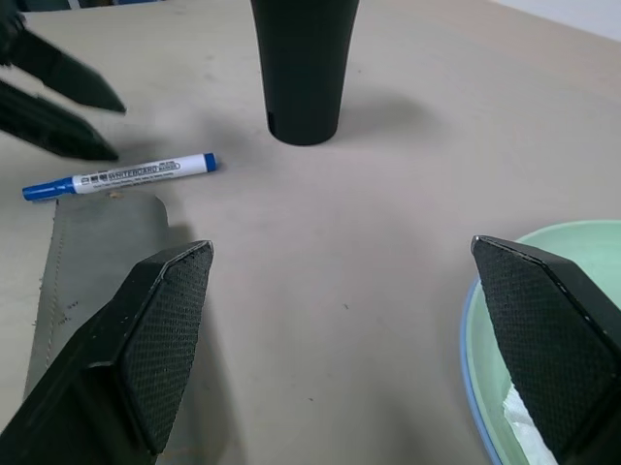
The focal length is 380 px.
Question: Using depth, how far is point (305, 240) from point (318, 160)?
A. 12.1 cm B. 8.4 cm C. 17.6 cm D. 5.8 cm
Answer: B

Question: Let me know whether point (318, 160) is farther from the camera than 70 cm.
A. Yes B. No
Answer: B

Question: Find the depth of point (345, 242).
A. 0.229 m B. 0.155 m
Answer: A

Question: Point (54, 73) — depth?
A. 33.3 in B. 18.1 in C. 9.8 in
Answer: C

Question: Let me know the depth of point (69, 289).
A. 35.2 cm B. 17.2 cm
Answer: B

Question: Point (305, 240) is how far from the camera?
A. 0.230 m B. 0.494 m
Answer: A

